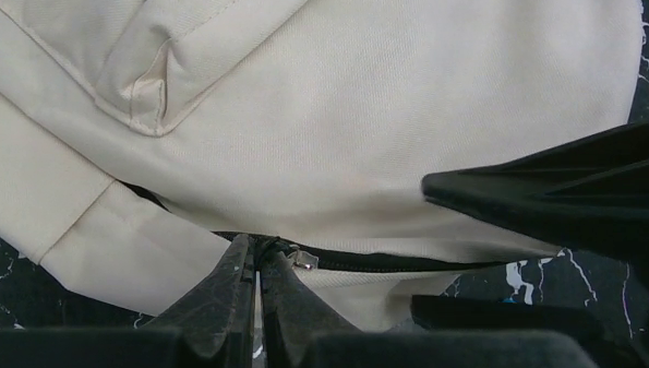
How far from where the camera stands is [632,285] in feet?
1.17

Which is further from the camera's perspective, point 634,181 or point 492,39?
point 492,39

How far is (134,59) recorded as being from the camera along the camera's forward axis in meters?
0.20

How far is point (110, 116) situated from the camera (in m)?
0.21

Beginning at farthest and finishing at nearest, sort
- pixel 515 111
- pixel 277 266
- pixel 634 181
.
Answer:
pixel 515 111 → pixel 634 181 → pixel 277 266

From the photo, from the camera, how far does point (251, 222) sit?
8.21 inches

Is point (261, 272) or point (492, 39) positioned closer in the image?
point (261, 272)

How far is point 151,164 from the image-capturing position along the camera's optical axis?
0.685 feet

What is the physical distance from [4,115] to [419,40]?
0.21 metres

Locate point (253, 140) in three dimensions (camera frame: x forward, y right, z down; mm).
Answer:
(217, -33, -20)

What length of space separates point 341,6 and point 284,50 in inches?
1.49

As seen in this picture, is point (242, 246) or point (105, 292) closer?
point (242, 246)

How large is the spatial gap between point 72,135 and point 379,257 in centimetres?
15.0

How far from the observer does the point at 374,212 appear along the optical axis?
0.22 m

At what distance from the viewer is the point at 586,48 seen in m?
0.26

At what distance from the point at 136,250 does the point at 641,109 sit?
363 mm

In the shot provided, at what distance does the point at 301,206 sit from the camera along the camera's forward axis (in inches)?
8.33

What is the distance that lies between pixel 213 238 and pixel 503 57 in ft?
0.56

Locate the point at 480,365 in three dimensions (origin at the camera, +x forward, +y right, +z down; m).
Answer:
(0.034, 0.011, 0.012)

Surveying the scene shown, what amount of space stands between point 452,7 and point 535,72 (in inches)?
2.10

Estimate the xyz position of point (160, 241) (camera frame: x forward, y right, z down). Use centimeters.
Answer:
(20.4, -7.3, 2.6)

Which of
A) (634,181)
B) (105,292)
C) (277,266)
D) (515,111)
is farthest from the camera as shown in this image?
(515,111)

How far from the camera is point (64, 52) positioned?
0.20 meters
